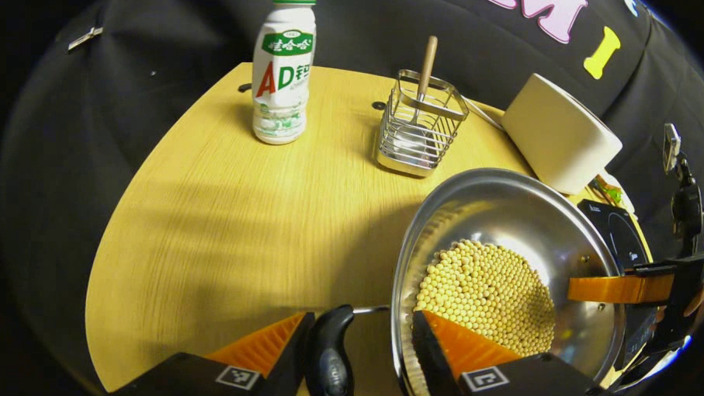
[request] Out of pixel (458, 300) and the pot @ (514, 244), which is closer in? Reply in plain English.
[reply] Weighing pixel (458, 300) against the pot @ (514, 244) for camera distance, the nearer is pixel (458, 300).
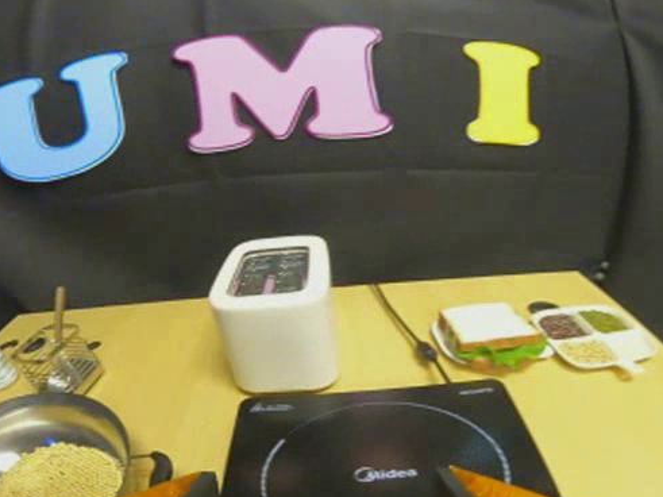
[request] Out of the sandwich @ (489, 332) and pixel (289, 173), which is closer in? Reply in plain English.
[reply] Weighing the sandwich @ (489, 332) against pixel (289, 173) for camera distance, the nearer is the sandwich @ (489, 332).
